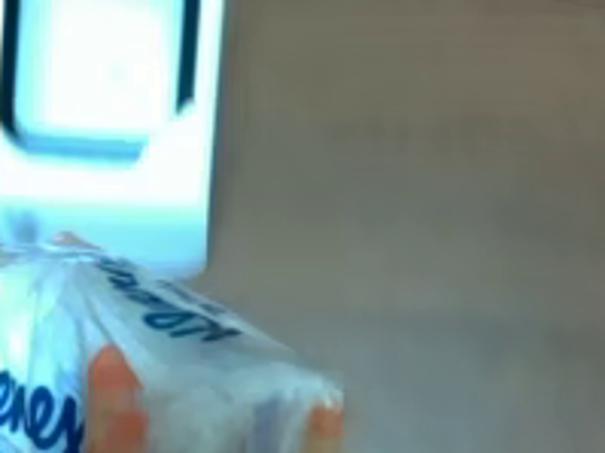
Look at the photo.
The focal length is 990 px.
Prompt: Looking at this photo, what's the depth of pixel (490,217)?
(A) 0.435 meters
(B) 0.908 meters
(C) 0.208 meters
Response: (A) 0.435 meters

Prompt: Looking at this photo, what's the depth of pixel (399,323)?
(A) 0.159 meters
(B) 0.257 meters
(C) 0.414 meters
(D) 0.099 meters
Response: (C) 0.414 meters

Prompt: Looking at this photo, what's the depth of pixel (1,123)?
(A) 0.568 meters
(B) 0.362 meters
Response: (B) 0.362 meters

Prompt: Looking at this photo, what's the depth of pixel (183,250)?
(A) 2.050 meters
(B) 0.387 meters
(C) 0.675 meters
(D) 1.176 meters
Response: (B) 0.387 meters

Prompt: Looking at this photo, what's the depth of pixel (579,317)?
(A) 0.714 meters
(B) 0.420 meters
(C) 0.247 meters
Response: (B) 0.420 meters

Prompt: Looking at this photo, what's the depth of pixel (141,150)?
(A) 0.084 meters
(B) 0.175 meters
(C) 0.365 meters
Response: (C) 0.365 meters

